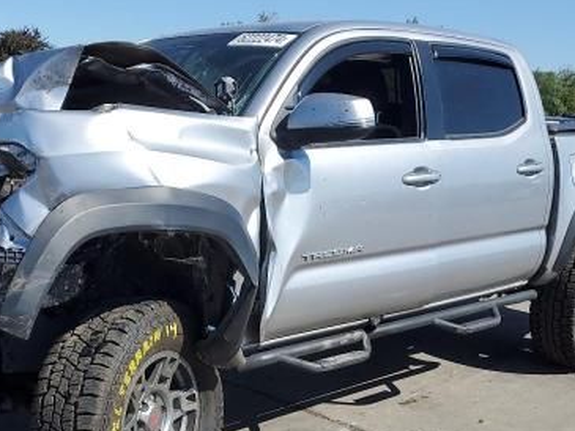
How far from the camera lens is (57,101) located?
3.22 m

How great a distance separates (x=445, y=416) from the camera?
5.04 meters

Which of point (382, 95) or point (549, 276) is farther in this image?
point (549, 276)

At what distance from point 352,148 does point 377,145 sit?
7.9 inches

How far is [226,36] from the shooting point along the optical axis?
4587mm

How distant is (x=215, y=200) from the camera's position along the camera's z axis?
11.1ft

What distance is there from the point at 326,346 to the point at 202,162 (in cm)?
119

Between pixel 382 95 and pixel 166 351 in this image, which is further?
pixel 382 95

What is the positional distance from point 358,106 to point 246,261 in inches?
32.5

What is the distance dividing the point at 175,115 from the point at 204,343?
3.00 ft

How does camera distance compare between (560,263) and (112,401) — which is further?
(560,263)

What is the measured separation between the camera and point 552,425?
4.98 metres

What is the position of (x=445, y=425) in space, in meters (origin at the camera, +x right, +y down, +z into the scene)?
(0.86, 1.15, 4.88)

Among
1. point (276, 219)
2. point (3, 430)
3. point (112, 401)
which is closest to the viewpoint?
point (112, 401)

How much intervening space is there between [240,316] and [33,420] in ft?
3.05

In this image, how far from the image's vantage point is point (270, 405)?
16.5 feet

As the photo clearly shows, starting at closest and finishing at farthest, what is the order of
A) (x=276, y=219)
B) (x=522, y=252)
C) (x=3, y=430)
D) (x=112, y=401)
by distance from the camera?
1. (x=112, y=401)
2. (x=276, y=219)
3. (x=3, y=430)
4. (x=522, y=252)

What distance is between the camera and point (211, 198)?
336 cm

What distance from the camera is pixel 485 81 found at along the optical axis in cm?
522

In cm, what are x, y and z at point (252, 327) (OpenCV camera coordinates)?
(-15, 49, 379)

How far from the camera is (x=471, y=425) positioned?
4909 millimetres

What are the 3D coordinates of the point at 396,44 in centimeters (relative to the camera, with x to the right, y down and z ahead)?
(55, -87, 463)

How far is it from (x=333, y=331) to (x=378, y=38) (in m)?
1.47
